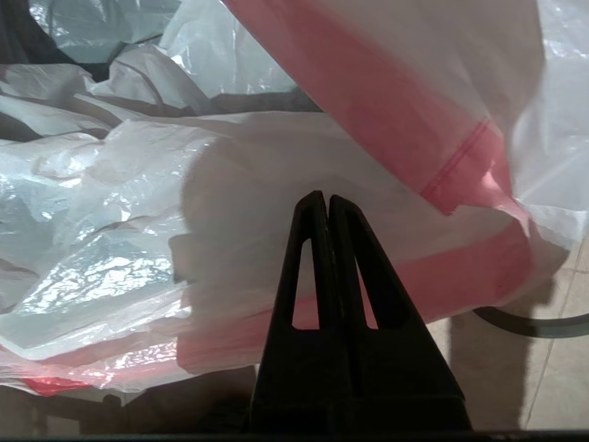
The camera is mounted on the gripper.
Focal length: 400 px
Depth reading at the dark wall located at (172, 403)? -> Around 63.0 cm.
Range to pixel (467, 328)? -> Looks like 49.2 cm.
Which is nearer to the camera, would you say: pixel (495, 414) or pixel (580, 283)? -> That would be pixel (580, 283).
